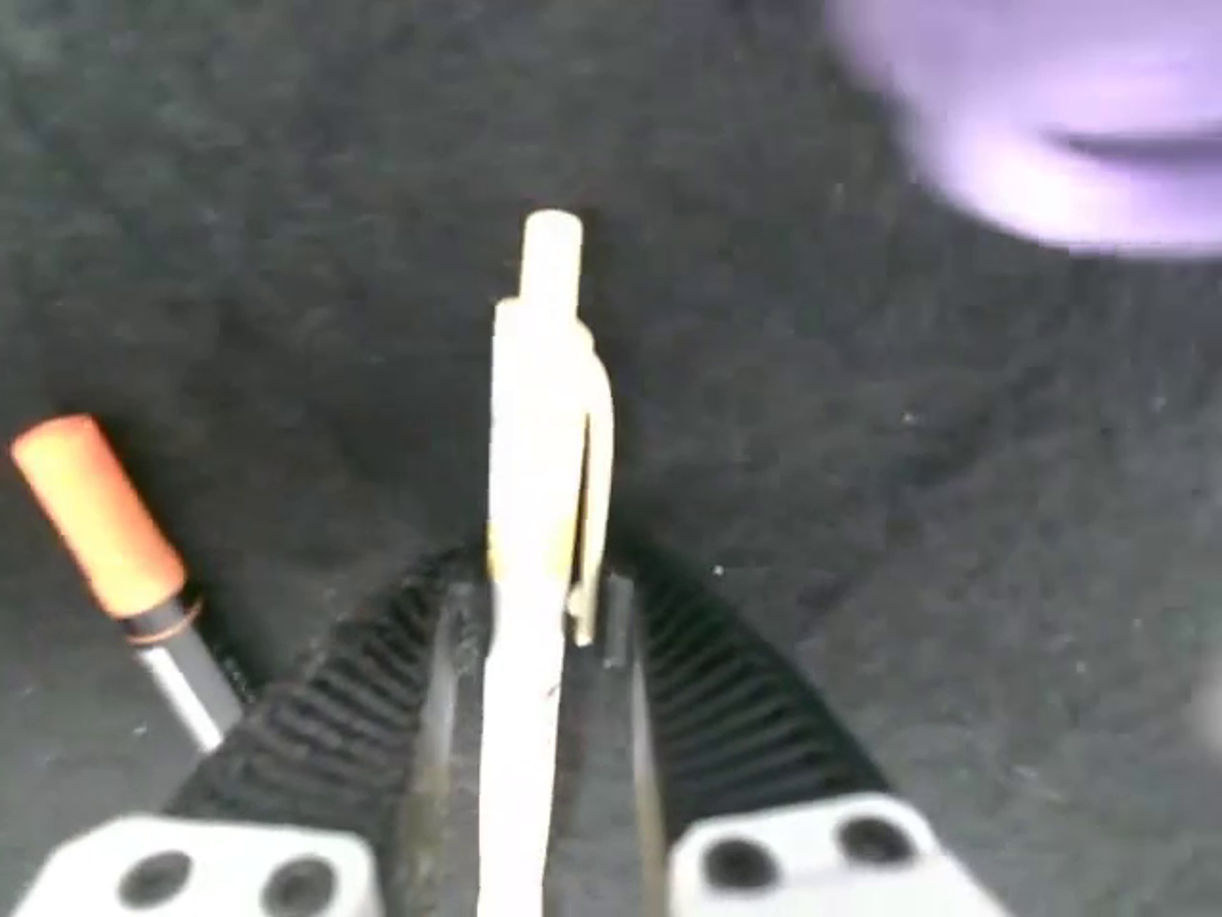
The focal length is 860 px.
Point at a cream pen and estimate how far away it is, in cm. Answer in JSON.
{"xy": [545, 438], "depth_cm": 10.3}
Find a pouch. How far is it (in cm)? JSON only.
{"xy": [1070, 98], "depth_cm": 8.5}
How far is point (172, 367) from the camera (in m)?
0.11
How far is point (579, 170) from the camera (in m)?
0.09
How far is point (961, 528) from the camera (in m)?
0.11
